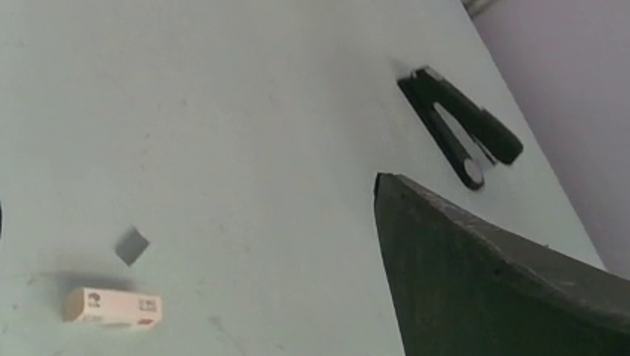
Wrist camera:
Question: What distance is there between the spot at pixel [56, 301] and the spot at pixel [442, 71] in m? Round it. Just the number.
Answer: 0.62

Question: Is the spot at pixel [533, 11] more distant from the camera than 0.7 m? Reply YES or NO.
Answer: YES

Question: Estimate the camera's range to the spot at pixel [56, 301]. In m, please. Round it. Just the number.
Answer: 0.39

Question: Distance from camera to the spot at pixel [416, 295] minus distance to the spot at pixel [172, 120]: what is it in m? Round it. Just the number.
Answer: -0.40

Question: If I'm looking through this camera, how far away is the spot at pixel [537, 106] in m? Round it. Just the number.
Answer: 0.99

